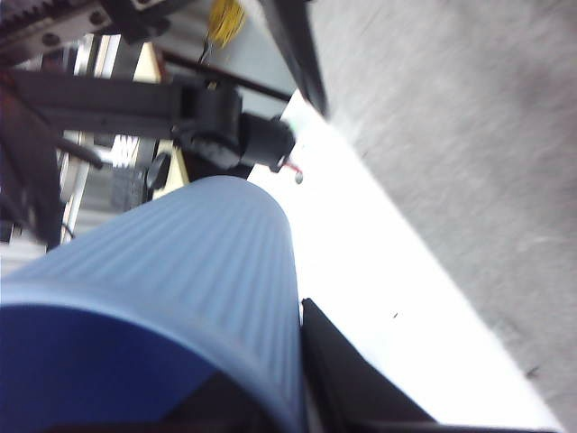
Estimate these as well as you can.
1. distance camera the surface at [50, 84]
35.5 cm.
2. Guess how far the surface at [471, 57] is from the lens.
30.6 cm.
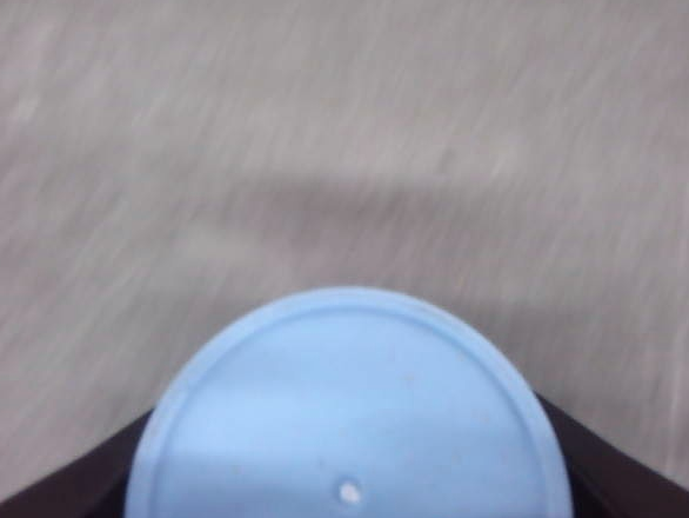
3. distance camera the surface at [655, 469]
16.8 cm.
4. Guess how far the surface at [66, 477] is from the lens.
7.7 cm.
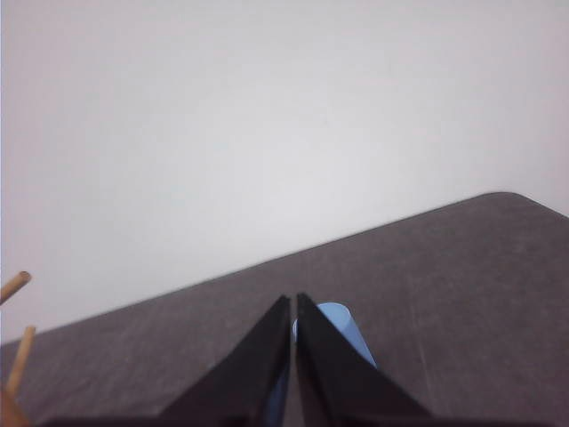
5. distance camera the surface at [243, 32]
66.0 cm.
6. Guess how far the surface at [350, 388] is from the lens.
7.5 cm.
